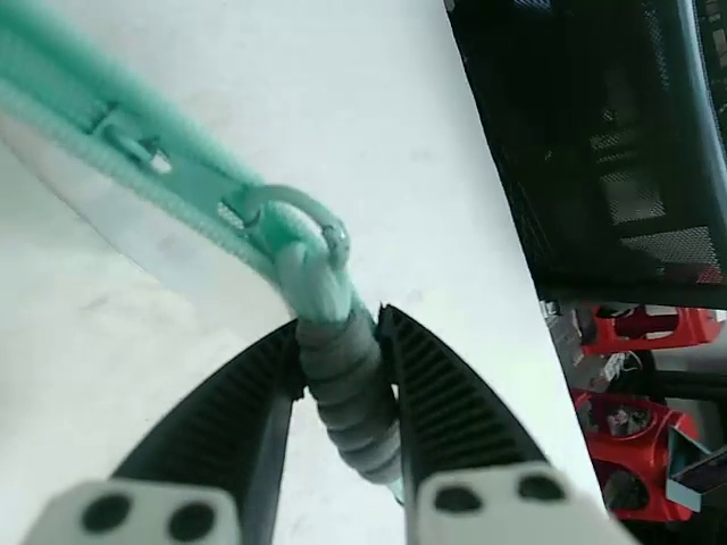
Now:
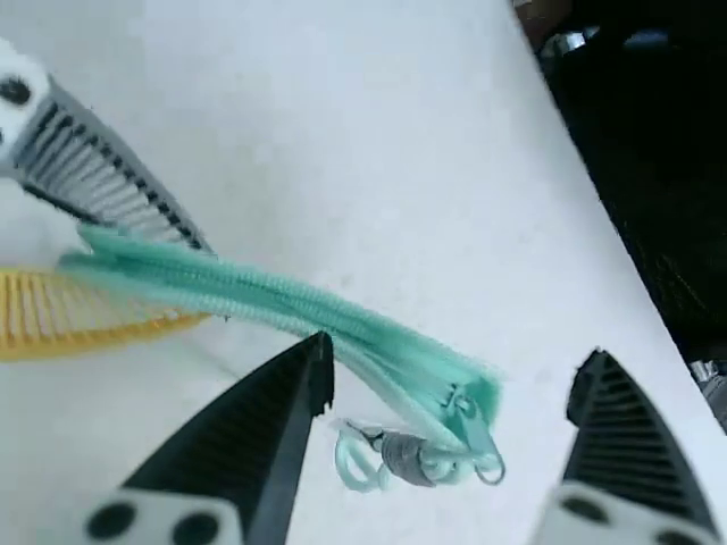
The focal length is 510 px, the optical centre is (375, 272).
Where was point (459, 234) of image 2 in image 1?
[365, 202]
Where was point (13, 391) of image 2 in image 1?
out of view
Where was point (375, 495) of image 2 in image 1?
hidden
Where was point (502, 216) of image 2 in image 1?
[407, 193]
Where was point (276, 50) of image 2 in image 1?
out of view
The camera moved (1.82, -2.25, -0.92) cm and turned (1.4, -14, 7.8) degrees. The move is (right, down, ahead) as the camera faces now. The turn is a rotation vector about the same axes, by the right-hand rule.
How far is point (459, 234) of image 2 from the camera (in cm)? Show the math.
In image 1: (365, 202)
Lens distortion: small
Corrected for the turn = (365, 202) rotated by (-1.4, 14, -7.8) degrees = (482, 207)
Disparity in y = 207 − 234 = -27 px
Pixels from centre = 207 − 272 = -65 px
Depth = (focal length × move down − pixels from centre × move ahead) ÷ disparity = (510 × (-2.25) − (-65) × (-0.92)) ÷ (-27) = (-1147.5 − 59.8) ÷ (-27) = -1207.3 ÷ (-27) = 44.7 cm
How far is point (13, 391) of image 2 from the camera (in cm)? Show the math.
In image 1: out of view, so can't triangulate
Estimated depth ≈ 28.2 cm
